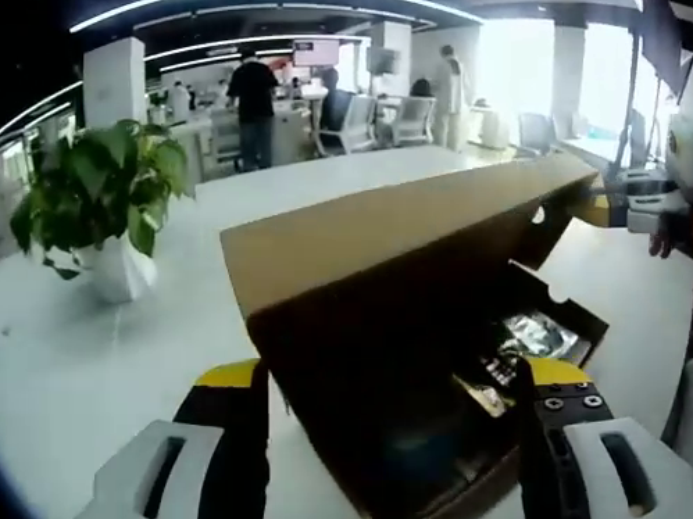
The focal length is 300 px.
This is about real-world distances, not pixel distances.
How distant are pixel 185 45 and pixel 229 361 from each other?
6.527m

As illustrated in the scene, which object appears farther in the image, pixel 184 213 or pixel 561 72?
pixel 561 72

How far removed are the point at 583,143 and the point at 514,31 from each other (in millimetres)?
3484

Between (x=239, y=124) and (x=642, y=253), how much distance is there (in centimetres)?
295.8

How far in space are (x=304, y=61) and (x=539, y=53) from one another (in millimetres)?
3856

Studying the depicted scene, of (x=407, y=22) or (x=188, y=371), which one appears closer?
(x=188, y=371)

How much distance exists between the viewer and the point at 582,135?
2.625m

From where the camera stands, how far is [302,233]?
0.351ft

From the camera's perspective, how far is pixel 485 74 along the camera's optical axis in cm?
413.9

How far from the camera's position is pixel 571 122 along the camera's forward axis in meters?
2.645

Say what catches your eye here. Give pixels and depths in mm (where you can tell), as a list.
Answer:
- potted green plant (99, 201)
- brown cardboard shoe box (411, 458): 204 mm
- white table (92, 361)

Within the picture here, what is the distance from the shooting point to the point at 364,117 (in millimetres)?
2633

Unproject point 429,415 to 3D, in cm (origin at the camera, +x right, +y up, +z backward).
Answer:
(6.9, -14.3, -23.0)

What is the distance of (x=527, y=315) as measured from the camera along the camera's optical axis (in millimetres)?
269

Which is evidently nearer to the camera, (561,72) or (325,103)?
(325,103)

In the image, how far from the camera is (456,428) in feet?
0.714

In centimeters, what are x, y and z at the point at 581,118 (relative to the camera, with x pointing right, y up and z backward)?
(308.0, 186.1, -263.3)

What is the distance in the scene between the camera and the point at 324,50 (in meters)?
2.757
